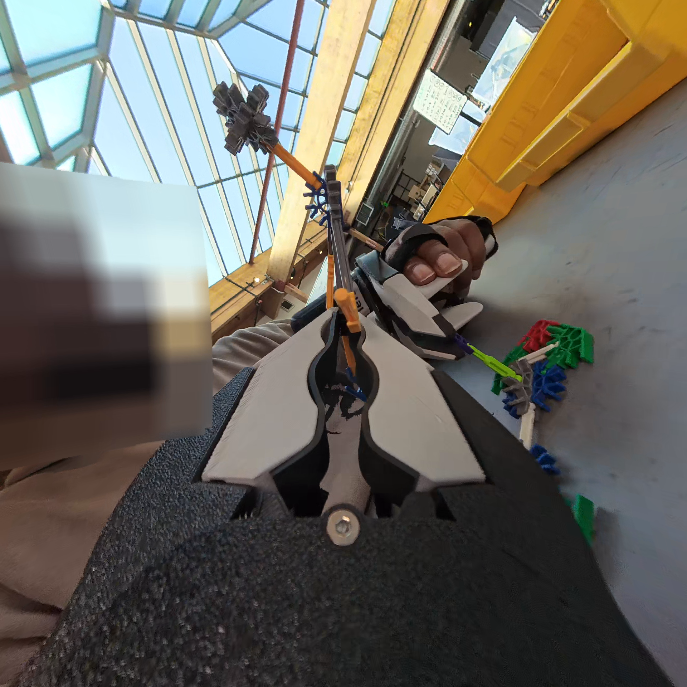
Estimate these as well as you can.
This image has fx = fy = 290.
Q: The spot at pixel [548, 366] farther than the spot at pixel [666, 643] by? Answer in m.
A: 0.090 metres
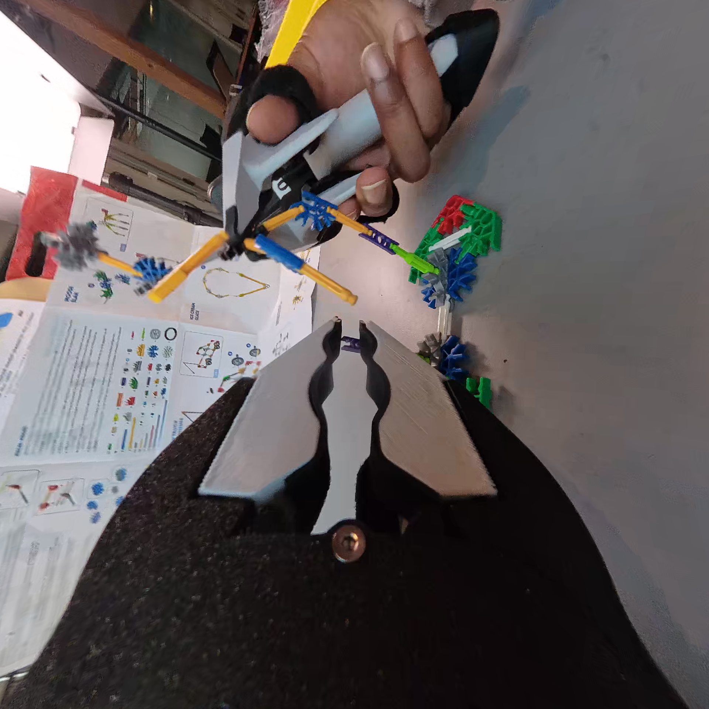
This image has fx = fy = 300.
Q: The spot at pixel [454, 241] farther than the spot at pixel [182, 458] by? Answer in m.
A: 0.106 metres
